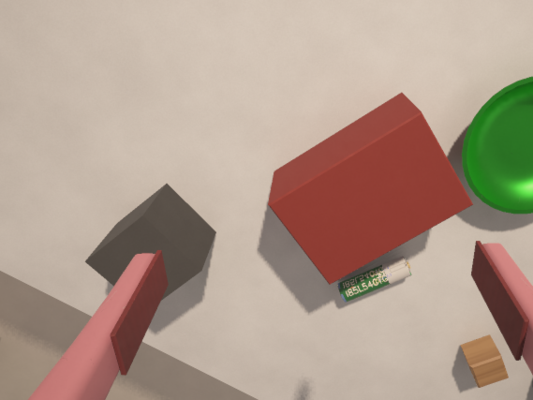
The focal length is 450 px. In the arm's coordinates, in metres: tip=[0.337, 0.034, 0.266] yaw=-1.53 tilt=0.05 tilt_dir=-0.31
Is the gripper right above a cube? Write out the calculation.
Cube: at (153, 233)
Where the gripper would land: (311, 99)
Offset right in the picture ≈ -0.090 m
Offset up in the picture ≈ -0.062 m
Picture right, in the arm's axes = (cos(yaw), sin(yaw)) = (cos(-1.53), sin(-1.53)) = (0.041, -0.999)
Picture up, in the arm's axes = (-sin(yaw), cos(yaw)) = (0.999, 0.041)
Move = offset right × picture right + offset up × picture up = -0.090 × (0.041, -0.999) + (-0.062) × (0.999, 0.041) = (-0.066, 0.087) m
Target = tip + move = (0.337, 0.034) + (-0.066, 0.087) = (0.271, 0.121) m
Length of the move = √((-0.066)² + 0.087²) = 0.109 m
Lined up (within 0.02 m)? 0.109 ≥ 0.02, so no
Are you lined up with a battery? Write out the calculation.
Battery: at (374, 279)
Where the gripper would land: (311, 99)
Offset right in the picture ≈ 0.038 m
Offset up in the picture ≈ -0.121 m
Picture right, in the arm's axes = (cos(yaw), sin(yaw)) = (cos(-1.53), sin(-1.53)) = (0.041, -0.999)
Picture up, in the arm's axes = (-sin(yaw), cos(yaw)) = (0.999, 0.041)
Move = offset right × picture right + offset up × picture up = 0.038 × (0.041, -0.999) + (-0.121) × (0.999, 0.041) = (-0.119, -0.043) m
Target = tip + move = (0.337, 0.034) + (-0.119, -0.043) = (0.218, -0.009) m
Length of the move = √((-0.119)² + (-0.043)²) = 0.127 m
Lined up (within 0.02 m)? 0.127 ≥ 0.02, so no
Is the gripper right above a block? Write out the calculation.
Block: at (367, 189)
Where the gripper would land: (311, 99)
Offset right in the picture ≈ 0.027 m
Offset up in the picture ≈ -0.038 m
Picture right, in the arm's axes = (cos(yaw), sin(yaw)) = (cos(-1.53), sin(-1.53)) = (0.041, -0.999)
Picture up, in the arm's axes = (-sin(yaw), cos(yaw)) = (0.999, 0.041)
Move = offset right × picture right + offset up × picture up = 0.027 × (0.041, -0.999) + (-0.038) × (0.999, 0.041) = (-0.037, -0.029) m
Target = tip + move = (0.337, 0.034) + (-0.037, -0.029) = (0.300, 0.005) m
Length of the move = √((-0.037)² + (-0.029)²) = 0.047 m
Lined up (within 0.02 m)? 0.047 ≥ 0.02, so no
